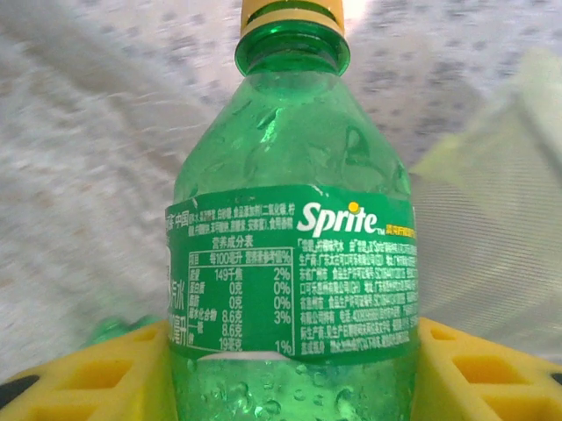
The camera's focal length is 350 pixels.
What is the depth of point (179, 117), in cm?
43.0
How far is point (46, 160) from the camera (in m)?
0.302
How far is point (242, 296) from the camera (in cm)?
6.1
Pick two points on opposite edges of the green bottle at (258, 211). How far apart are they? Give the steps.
True size ≈ 5.4 cm
Edge pixels: (167, 213), (412, 209)
Apparent size = sqrt((412 - 167)^2 + (213 - 209)^2) = 245 px
